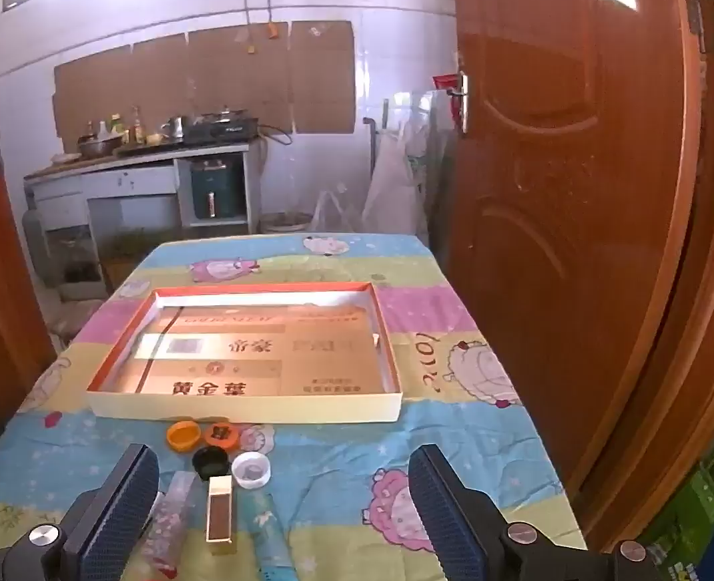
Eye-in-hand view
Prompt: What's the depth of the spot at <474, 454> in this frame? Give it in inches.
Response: The z-distance from the camera to the spot at <474, 454> is 12.9 inches.

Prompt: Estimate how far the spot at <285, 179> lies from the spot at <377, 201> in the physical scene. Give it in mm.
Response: Between the spot at <377, 201> and the spot at <285, 179>, the distance is 723 millimetres.

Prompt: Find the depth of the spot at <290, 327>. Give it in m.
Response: The estimated depth of the spot at <290, 327> from the camera is 0.488 metres.

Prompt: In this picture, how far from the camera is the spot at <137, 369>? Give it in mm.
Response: Seen from the camera, the spot at <137, 369> lies at a depth of 400 millimetres.

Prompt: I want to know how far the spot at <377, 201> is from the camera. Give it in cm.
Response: The distance between the lens and the spot at <377, 201> is 167.9 centimetres.

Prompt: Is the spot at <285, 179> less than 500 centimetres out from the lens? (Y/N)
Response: Y

